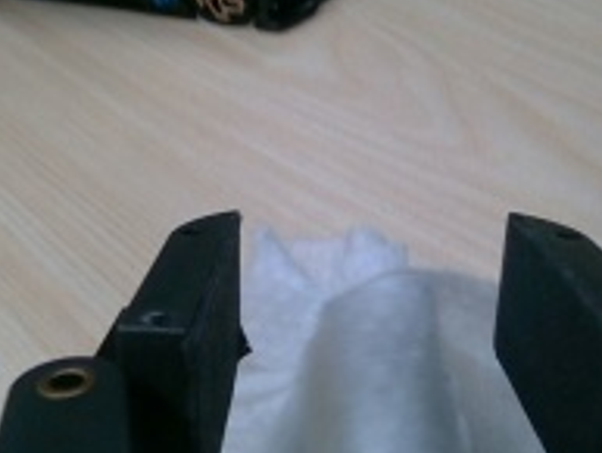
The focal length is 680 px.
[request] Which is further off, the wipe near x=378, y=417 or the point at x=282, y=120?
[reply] point at x=282, y=120
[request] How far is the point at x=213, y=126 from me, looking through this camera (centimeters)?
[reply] 18.9
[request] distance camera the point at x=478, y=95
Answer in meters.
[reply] 0.188
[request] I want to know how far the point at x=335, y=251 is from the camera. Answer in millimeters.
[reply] 161
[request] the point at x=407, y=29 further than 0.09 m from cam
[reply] yes
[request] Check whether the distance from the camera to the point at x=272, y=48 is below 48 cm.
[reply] yes
